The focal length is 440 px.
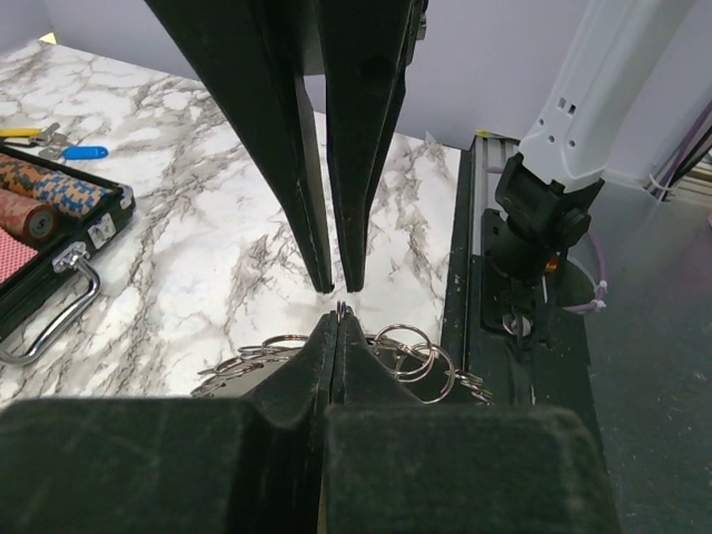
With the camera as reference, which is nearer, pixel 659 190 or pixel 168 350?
pixel 168 350

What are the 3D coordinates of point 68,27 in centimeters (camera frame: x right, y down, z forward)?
(-48.7, -41.1, 72.3)

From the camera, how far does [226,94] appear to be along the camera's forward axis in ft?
0.333

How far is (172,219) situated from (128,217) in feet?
0.146

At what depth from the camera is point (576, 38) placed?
32.3 cm

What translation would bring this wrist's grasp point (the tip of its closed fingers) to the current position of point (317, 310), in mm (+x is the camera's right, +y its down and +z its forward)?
(-34, 19, 279)

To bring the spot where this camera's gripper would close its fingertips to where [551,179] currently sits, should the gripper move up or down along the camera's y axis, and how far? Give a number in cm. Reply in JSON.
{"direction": "up", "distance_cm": 10.0}

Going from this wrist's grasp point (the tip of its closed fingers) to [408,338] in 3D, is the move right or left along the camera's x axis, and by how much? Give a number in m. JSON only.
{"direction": "right", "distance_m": 0.055}

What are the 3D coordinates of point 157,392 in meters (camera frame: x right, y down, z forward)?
(-0.161, 0.096, 0.347)

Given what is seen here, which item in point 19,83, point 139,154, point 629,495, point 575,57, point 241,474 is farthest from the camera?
point 19,83

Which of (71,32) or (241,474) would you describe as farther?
(71,32)

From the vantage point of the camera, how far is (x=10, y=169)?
1.395ft

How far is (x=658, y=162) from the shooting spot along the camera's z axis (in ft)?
2.223

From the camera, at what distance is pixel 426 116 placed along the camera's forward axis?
0.716 metres

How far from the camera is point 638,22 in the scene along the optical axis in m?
0.281

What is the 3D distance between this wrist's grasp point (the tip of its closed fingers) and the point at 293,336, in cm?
22.5

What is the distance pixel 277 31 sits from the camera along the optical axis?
0.341 feet

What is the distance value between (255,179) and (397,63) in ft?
1.564

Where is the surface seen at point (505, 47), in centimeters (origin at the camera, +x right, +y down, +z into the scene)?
(21.0, -32.2, 61.8)

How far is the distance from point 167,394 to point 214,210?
227 millimetres

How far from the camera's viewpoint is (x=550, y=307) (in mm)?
479

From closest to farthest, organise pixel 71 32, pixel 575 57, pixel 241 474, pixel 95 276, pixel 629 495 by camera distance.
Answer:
1. pixel 241 474
2. pixel 575 57
3. pixel 629 495
4. pixel 95 276
5. pixel 71 32

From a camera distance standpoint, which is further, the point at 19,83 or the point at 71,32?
the point at 71,32

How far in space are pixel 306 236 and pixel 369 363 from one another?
0.171ft

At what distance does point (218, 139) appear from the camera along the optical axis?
1.952 feet

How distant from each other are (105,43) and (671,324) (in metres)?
0.933

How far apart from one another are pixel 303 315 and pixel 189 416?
0.391 meters
